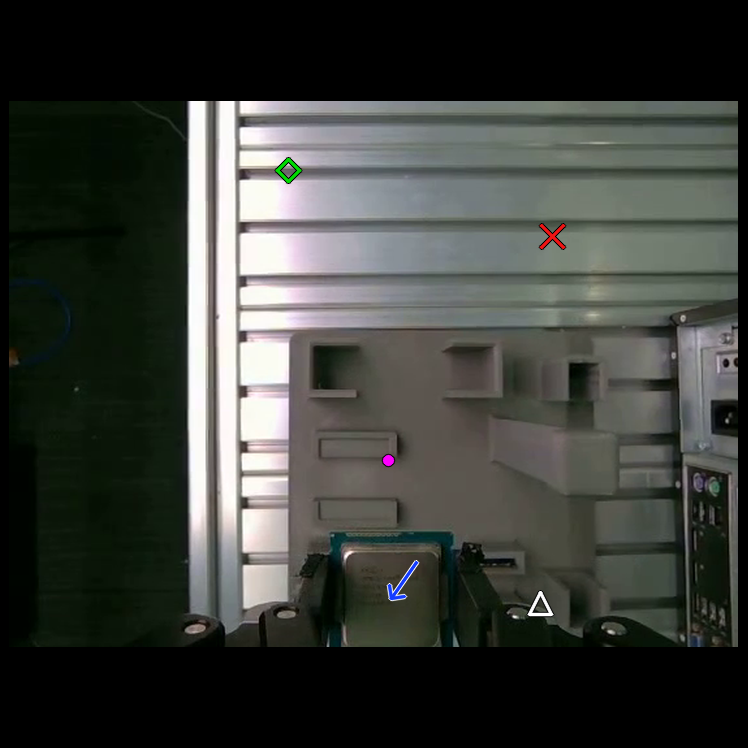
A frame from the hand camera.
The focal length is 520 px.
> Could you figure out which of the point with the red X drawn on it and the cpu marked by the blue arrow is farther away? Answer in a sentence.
That would be the point with the red X drawn on it.
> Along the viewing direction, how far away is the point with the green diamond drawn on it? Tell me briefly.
About 14.9 inches from the camera.
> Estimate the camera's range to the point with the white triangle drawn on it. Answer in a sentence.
I'd estimate 14.0 inches.
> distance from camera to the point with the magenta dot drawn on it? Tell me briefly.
Roughly 14.4 inches.
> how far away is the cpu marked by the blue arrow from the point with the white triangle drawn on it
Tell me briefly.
9.9 inches
